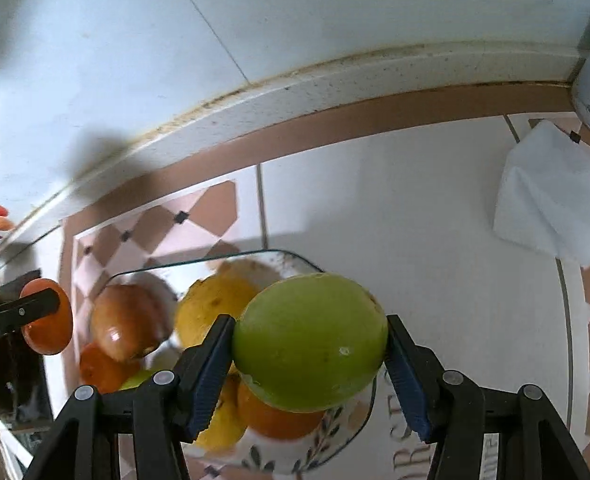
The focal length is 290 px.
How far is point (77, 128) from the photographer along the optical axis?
0.206m

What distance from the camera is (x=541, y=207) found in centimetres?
15.7

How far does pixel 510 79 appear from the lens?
189mm

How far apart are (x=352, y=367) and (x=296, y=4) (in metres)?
0.205

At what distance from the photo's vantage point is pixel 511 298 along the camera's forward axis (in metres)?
0.162

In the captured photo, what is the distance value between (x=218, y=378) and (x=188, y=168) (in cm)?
23.4

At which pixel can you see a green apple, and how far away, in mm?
[309,340], 89 mm

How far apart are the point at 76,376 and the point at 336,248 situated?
37.3 cm

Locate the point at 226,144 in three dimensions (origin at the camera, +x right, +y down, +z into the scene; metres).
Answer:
(-0.067, -0.092, 0.265)

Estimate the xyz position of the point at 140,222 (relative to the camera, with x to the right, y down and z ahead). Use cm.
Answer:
(-16.6, -2.0, 28.1)

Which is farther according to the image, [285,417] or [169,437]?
[285,417]

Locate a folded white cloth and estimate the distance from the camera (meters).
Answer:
(549,199), 0.156 meters

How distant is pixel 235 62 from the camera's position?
190 millimetres

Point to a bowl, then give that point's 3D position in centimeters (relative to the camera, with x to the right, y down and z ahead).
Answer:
(333, 434), at (2.4, 12.8, 15.9)

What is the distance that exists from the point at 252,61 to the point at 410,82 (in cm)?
13.3

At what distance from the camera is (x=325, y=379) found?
8.7 cm

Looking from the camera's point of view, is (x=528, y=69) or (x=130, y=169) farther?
(x=130, y=169)

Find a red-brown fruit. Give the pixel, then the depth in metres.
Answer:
(131, 321), 0.183 metres

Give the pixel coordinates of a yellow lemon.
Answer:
(215, 302)

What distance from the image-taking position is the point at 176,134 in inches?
9.51

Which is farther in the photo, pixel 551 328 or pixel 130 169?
pixel 130 169

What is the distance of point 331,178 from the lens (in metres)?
0.225
